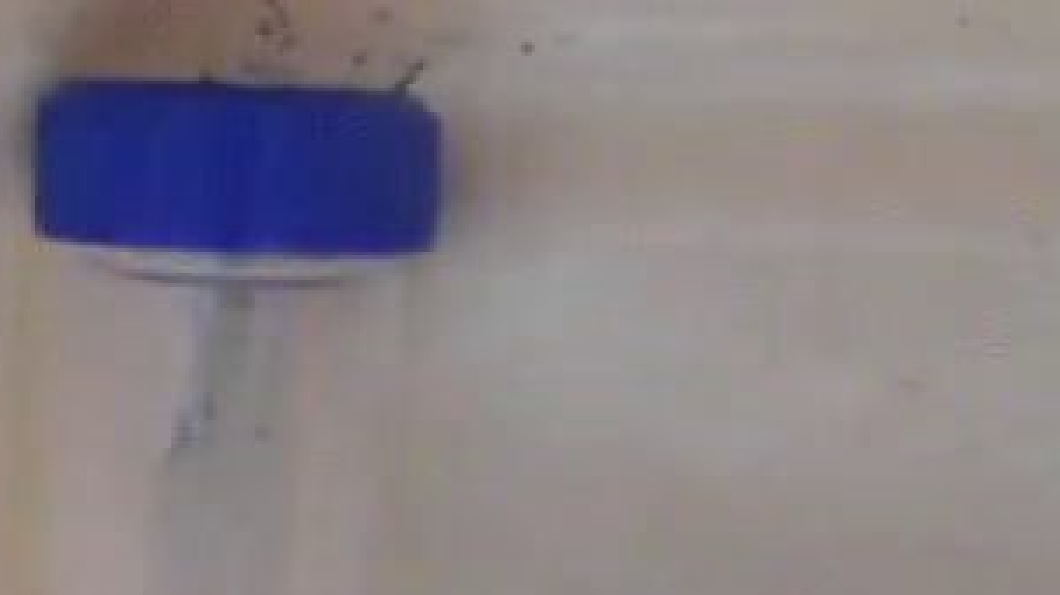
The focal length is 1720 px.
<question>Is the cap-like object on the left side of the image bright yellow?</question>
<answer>No, it is blue.</answer>
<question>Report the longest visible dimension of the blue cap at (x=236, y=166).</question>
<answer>0.033 m</answer>
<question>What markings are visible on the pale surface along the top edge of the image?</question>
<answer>Small dark specks.</answer>
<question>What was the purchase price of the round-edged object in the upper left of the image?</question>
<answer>The photo cannot show its price.</answer>
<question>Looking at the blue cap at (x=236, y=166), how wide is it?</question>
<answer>0.012 m</answer>
